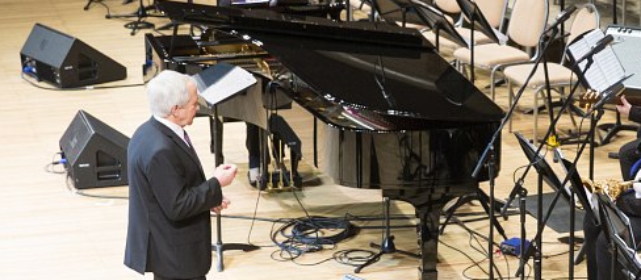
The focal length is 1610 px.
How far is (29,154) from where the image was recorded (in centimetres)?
980

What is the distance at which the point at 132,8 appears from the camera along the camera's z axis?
1333cm

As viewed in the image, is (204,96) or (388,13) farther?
(388,13)

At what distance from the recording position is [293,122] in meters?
7.84

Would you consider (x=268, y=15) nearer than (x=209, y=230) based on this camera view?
No

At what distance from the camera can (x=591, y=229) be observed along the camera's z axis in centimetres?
712

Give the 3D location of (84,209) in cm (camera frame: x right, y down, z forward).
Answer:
(-128, 38, 885)

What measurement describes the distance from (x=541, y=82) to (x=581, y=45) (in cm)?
115

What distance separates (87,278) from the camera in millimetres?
7888

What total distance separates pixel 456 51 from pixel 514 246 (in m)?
2.44

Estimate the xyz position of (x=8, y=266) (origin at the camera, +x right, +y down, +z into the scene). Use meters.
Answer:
(-1.54, 0.63, 8.06)

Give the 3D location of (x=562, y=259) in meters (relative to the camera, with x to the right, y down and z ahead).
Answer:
(1.21, 0.60, 7.96)

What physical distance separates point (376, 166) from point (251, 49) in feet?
6.70

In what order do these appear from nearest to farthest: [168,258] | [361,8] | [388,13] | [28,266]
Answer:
1. [168,258]
2. [28,266]
3. [388,13]
4. [361,8]

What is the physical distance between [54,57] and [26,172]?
179 cm

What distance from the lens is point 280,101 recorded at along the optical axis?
26.0ft

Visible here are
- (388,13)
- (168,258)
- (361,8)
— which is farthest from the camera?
(361,8)

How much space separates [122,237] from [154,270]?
7.43ft

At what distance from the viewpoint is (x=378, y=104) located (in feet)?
24.2

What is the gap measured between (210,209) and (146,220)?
0.83ft

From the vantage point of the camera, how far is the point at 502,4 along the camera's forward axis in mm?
10064

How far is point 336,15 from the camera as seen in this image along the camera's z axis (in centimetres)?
955

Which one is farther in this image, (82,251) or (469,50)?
(469,50)
